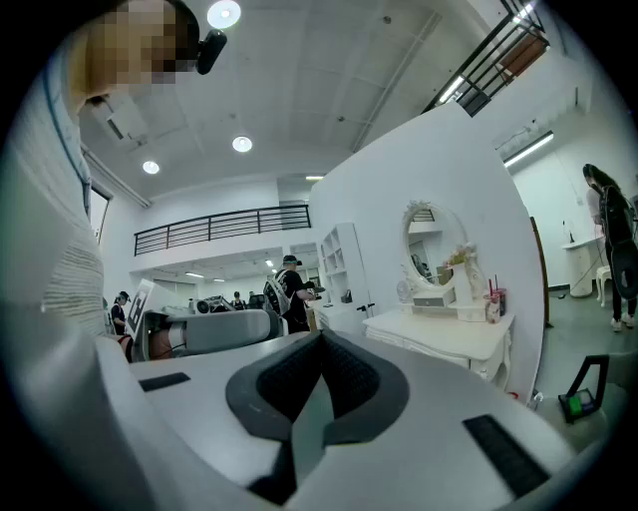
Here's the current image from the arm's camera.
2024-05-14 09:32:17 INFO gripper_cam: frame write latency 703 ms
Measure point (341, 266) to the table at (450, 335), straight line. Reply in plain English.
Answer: Estimated: 1.59 meters.
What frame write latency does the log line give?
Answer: 703 ms
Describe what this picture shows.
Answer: A fisheye view over a grey and black gripper shows a bright white room with a white dressing table, an upper railing and several people, one of them close to the camera with a blurred face.
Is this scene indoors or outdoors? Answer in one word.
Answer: Indoors
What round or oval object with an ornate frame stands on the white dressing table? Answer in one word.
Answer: Mirror
